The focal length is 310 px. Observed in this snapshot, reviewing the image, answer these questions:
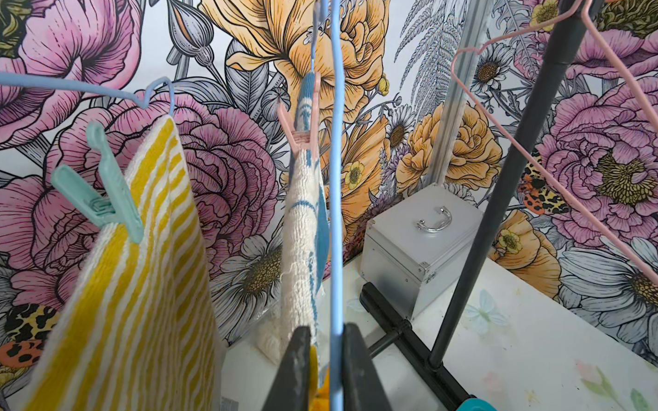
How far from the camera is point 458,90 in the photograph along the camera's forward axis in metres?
0.769

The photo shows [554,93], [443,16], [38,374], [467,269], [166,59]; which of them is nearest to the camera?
[38,374]

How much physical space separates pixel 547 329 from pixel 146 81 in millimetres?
862

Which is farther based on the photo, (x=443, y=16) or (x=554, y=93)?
(x=443, y=16)

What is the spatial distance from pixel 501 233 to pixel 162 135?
0.888 m

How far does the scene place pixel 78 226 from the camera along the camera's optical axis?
358 millimetres

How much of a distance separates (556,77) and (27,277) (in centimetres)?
58.8

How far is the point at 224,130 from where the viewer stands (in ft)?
1.375

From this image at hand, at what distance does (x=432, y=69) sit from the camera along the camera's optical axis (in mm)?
687

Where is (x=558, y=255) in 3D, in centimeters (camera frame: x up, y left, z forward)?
(-11.0, -55.7, 77.3)

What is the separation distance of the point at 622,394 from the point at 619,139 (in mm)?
448

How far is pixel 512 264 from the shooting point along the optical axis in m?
0.874

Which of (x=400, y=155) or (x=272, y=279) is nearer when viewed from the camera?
(x=272, y=279)

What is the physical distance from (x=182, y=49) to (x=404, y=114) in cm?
49.6

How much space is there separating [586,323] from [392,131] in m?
0.592

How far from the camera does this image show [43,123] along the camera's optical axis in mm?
291

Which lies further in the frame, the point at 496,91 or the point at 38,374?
the point at 496,91

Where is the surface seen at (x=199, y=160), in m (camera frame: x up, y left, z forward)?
(0.058, 0.175, 0.416)

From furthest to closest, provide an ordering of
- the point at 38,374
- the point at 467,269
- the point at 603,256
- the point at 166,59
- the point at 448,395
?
1. the point at 603,256
2. the point at 448,395
3. the point at 467,269
4. the point at 166,59
5. the point at 38,374

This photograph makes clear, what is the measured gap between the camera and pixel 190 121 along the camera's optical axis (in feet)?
1.254

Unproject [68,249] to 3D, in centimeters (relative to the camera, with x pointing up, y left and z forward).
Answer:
(-4.5, 29.8, 36.4)

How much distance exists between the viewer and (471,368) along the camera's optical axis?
0.641 meters

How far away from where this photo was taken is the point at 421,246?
0.646m
